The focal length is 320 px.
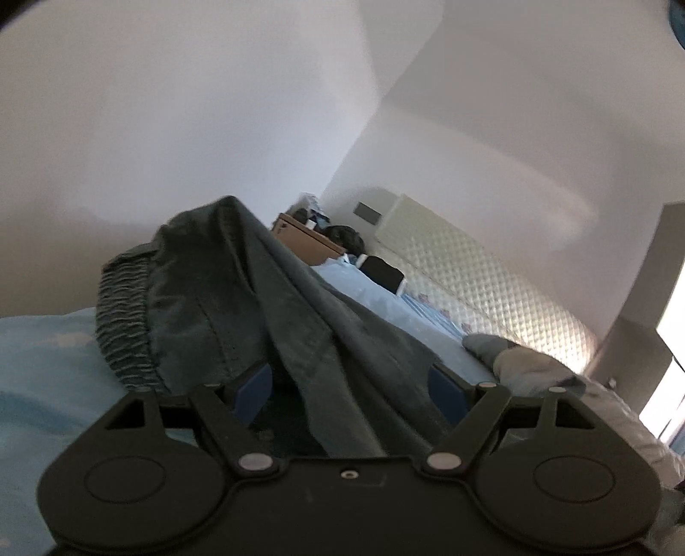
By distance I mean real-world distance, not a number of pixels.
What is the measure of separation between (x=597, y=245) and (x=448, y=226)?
1.10m

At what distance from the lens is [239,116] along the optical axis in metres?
0.89

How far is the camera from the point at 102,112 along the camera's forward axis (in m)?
0.46

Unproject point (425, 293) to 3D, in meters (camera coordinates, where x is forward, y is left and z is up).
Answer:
(1.850, -0.453, -0.015)

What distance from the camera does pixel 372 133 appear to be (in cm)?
192.8

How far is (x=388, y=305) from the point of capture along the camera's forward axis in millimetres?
1184

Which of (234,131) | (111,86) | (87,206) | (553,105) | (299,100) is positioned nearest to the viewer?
(111,86)

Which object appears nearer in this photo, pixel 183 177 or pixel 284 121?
pixel 183 177

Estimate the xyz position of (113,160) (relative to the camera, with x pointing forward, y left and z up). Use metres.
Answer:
(0.571, 0.561, 0.313)

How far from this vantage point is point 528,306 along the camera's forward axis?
68.48 inches

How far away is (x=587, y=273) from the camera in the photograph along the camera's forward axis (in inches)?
67.61

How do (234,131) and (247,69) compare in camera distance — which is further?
(234,131)

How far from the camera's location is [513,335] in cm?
176.1

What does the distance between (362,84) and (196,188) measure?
1.11m

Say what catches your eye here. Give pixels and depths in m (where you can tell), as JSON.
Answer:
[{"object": "brown bedside table", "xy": [304, 240], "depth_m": 1.626}, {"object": "dark grey-green garment", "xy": [240, 300]}, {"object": "light blue bedsheet", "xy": [47, 355]}, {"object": "grey blanket", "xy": [535, 368], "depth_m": 0.848}, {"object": "quilted cream headboard", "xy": [471, 274], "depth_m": 1.794}, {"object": "ribbed elastic waistband", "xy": [124, 317]}]

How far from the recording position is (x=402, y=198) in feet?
6.13

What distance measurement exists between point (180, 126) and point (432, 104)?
1.70m

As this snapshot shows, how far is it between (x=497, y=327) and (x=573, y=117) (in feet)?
5.31
